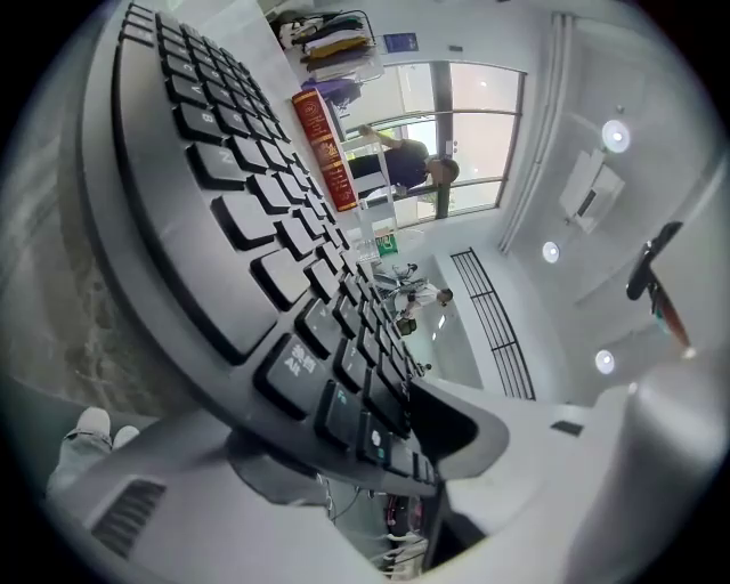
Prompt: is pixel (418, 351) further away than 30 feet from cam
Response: no

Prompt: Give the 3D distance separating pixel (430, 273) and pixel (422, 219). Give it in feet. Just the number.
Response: 5.2

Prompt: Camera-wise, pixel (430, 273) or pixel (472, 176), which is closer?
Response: pixel (472, 176)

